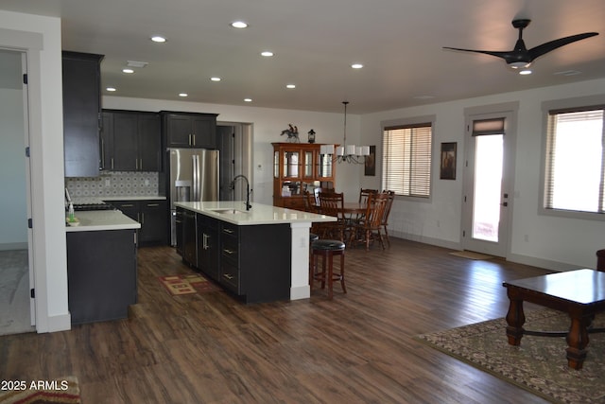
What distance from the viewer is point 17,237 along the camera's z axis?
7.59m

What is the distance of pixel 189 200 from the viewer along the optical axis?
810 centimetres

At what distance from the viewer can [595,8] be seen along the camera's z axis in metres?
3.39

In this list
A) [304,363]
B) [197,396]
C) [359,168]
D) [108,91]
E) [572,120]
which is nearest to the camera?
[197,396]

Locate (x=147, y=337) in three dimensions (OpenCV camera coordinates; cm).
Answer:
(-129, 113, 383)

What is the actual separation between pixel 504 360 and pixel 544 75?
13.1 ft

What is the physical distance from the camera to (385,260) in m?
7.14

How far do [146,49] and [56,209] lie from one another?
199cm

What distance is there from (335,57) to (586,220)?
13.5ft

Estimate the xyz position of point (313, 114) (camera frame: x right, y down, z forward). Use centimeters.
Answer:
(24, -191, 997)

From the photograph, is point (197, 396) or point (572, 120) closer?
point (197, 396)

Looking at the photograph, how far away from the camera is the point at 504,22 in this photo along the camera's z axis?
374 centimetres

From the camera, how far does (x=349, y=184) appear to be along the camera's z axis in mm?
10625

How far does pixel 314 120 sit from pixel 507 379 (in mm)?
7576

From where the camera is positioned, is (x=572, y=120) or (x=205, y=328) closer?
(x=205, y=328)

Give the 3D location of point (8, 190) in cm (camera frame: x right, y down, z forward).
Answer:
(-477, -18, 747)

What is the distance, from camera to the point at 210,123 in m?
8.38

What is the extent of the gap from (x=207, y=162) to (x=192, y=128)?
0.66 m

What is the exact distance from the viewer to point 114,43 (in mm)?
4641

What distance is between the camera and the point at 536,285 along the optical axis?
143 inches

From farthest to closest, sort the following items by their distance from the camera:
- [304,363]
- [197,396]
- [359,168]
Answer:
1. [359,168]
2. [304,363]
3. [197,396]

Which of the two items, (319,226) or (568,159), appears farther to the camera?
(319,226)

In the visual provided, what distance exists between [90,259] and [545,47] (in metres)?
4.12
